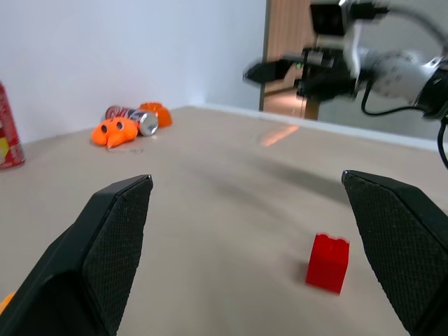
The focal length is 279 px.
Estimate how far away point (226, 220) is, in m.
0.333
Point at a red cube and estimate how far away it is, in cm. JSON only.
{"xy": [328, 262], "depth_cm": 23.1}
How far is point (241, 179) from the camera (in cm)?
43.6
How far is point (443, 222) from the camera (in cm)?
6.4
